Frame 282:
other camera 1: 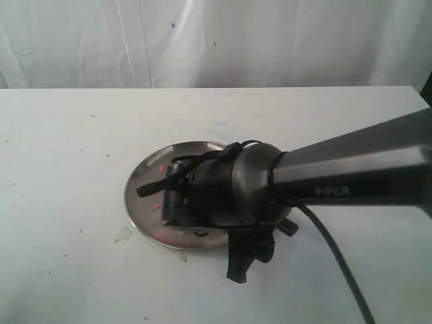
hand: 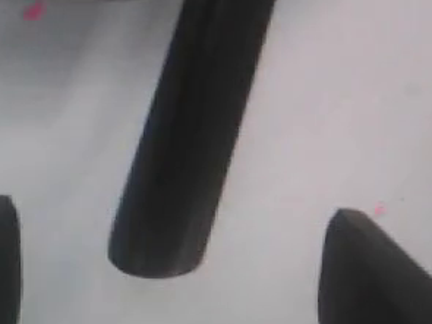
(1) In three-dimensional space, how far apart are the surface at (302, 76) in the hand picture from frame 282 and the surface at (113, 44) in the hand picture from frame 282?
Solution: 7.8 cm
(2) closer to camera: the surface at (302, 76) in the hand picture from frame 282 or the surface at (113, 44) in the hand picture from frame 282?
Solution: The surface at (113, 44) in the hand picture from frame 282
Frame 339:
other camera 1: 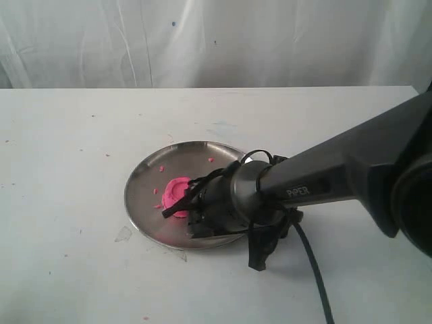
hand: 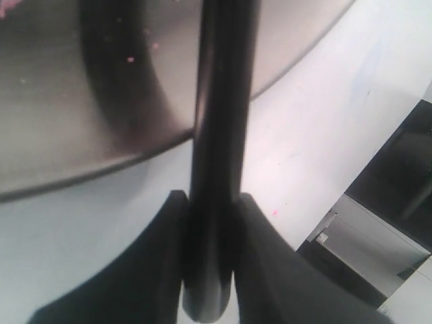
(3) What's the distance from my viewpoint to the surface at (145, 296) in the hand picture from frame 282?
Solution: 21.8 cm
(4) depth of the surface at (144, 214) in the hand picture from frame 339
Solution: 12.6 cm
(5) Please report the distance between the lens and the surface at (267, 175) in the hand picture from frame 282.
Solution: 23.3 cm
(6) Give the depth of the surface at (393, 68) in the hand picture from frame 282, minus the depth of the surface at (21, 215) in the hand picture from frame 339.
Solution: 17.2 cm
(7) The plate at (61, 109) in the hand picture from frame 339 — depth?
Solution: 7.2 cm
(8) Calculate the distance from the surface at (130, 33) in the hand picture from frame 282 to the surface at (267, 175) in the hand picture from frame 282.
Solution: 8.8 cm
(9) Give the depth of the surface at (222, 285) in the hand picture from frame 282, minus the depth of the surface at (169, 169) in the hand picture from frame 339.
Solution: 12.4 cm
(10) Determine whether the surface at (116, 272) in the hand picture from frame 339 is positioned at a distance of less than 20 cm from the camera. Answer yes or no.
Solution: Yes
